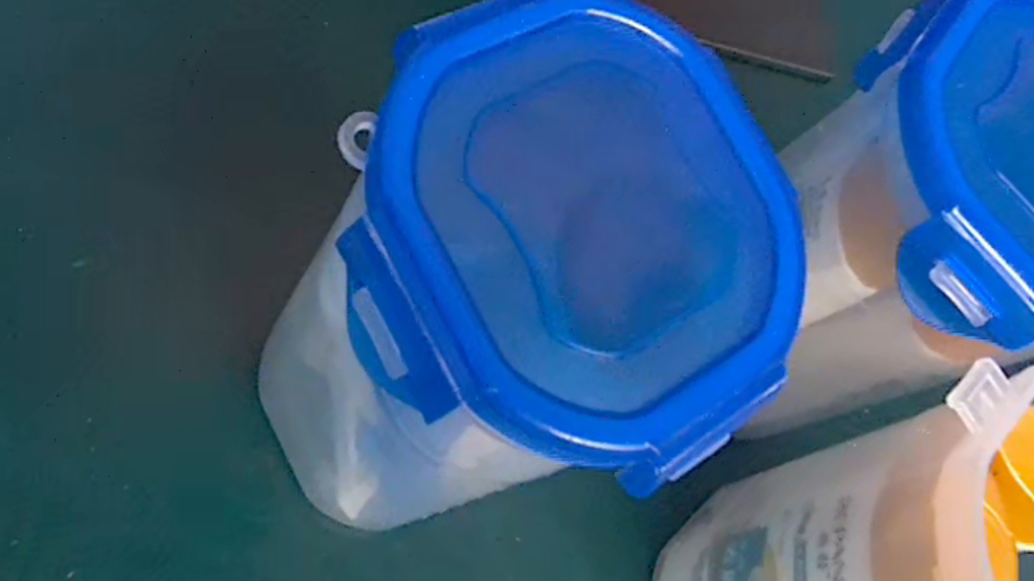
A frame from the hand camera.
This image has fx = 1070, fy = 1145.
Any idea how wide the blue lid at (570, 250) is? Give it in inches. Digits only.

3.3

